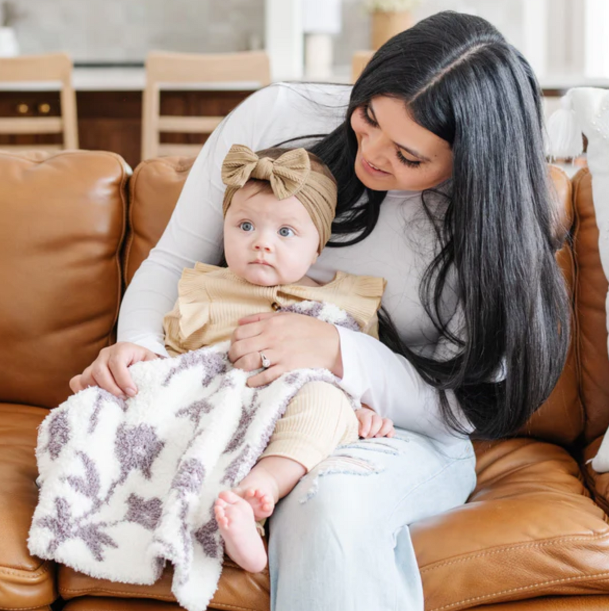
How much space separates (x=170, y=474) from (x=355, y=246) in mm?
534

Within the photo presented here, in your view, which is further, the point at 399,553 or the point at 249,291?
the point at 249,291

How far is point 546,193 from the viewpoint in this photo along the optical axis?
1349mm

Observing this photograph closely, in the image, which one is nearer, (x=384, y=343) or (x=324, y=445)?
(x=324, y=445)

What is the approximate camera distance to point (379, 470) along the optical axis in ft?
3.97

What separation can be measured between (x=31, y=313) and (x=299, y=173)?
0.69 m

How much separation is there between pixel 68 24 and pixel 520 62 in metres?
4.27

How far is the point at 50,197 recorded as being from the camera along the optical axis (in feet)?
5.54

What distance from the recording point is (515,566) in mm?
1144

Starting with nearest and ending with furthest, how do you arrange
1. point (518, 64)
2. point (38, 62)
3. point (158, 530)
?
point (158, 530) → point (518, 64) → point (38, 62)

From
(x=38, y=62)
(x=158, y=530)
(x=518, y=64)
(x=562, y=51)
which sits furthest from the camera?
(x=562, y=51)

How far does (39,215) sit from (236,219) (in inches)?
21.7

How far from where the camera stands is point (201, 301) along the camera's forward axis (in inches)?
55.2

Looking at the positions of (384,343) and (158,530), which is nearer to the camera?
(158,530)

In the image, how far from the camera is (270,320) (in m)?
1.33

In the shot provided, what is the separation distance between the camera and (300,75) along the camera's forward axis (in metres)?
4.50

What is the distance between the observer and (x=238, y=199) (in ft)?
4.41

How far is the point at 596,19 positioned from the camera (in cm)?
434

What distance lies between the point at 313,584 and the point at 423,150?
66 cm

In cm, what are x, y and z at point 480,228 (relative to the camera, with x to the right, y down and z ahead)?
(28, -12, 130)

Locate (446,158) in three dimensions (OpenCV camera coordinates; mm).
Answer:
(226, -235, 1303)

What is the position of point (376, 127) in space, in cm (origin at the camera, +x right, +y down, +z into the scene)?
(11, -28, 130)

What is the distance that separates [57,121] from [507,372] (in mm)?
2762
